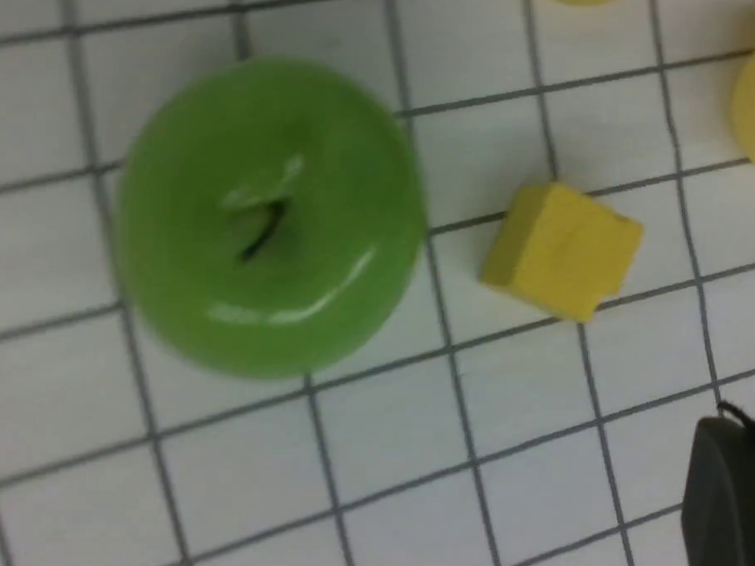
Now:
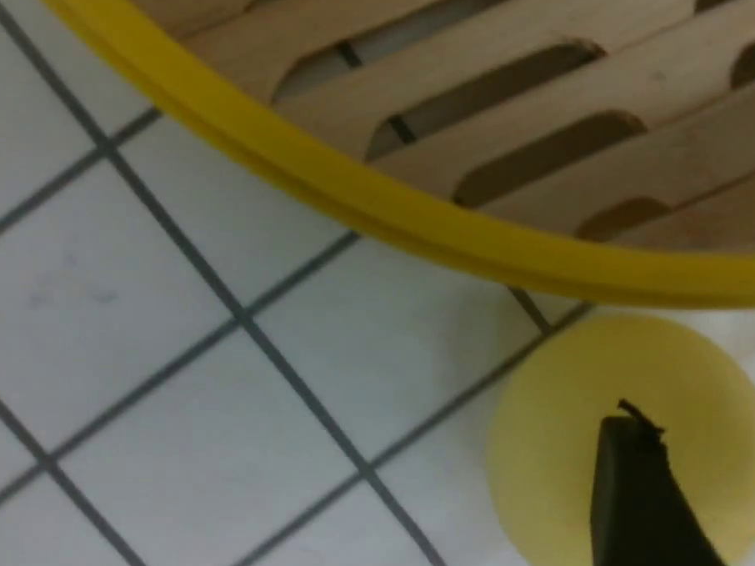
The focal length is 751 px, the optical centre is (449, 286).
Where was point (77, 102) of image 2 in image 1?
out of view
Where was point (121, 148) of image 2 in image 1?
out of view
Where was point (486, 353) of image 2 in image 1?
[726, 38]
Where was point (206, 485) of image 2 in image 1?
[563, 38]
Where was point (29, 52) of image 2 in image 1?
out of view
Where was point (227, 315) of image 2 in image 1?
out of view
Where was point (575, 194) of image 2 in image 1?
out of view
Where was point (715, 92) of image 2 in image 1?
out of view
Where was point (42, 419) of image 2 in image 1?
out of view
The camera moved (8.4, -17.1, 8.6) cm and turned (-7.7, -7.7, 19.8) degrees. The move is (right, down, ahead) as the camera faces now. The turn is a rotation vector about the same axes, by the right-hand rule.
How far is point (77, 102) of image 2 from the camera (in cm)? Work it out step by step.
In image 1: out of view, so can't triangulate
Depth ≈ 14.0 cm
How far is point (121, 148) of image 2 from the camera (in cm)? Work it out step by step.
In image 1: out of view, so can't triangulate
Depth ≈ 14.2 cm
